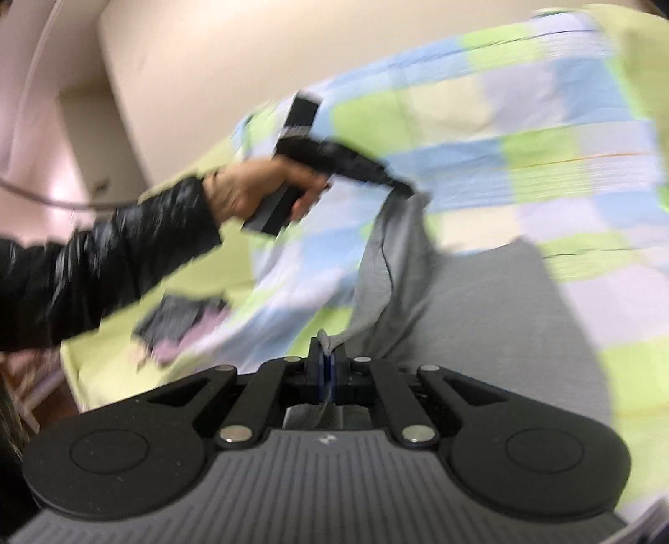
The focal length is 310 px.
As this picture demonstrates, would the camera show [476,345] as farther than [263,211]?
No

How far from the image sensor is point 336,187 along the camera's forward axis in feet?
2.434

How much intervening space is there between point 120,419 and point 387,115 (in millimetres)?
711

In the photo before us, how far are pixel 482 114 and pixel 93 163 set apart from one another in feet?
10.685

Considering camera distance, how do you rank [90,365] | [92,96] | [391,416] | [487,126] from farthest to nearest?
1. [92,96]
2. [90,365]
3. [487,126]
4. [391,416]

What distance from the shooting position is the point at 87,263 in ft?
0.959

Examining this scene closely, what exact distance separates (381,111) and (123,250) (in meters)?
0.585

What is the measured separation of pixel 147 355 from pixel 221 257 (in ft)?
1.351

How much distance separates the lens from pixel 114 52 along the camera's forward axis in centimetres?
130.1

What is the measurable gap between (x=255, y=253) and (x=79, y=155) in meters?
2.842

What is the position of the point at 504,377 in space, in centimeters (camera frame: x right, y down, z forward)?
(16.9, 9.8, 24.8)

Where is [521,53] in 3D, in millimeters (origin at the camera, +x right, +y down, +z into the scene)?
(414, -461, 437)

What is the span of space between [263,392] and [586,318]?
0.347m

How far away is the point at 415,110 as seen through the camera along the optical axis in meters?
0.594

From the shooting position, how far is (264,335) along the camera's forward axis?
52.7cm

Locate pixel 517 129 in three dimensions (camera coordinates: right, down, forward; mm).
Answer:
(397, -295, 504)

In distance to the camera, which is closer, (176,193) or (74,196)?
(176,193)

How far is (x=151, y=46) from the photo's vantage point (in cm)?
117.3

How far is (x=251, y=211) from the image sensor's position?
37.9 cm

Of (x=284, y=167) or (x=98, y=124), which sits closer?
(x=284, y=167)

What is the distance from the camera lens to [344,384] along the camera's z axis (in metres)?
0.092

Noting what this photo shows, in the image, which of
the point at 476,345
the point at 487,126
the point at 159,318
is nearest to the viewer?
the point at 476,345

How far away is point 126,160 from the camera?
2548 mm
